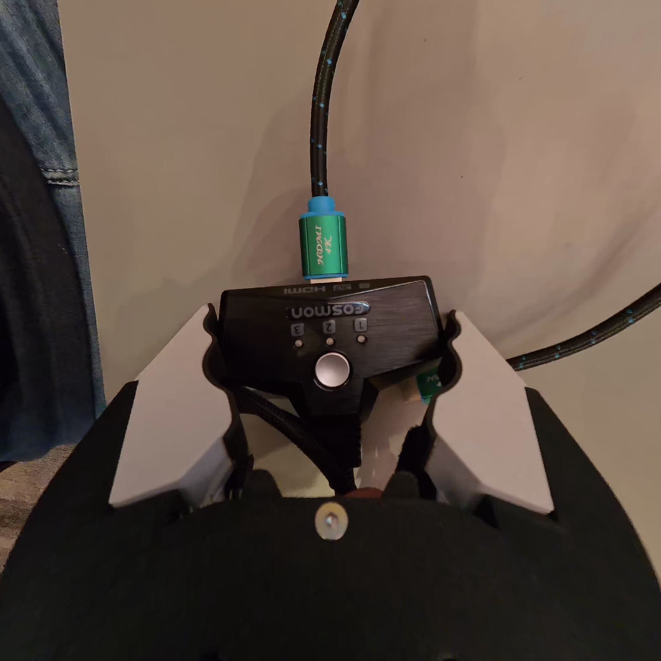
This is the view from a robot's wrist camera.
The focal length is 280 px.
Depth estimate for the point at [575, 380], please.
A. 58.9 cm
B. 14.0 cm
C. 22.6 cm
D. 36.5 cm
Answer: B
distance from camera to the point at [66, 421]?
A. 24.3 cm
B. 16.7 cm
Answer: A
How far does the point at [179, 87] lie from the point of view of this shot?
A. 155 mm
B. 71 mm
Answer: A
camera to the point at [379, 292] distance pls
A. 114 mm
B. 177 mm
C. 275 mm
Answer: A
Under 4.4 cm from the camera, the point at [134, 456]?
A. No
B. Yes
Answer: A
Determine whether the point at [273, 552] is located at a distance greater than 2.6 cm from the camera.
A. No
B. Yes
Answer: B
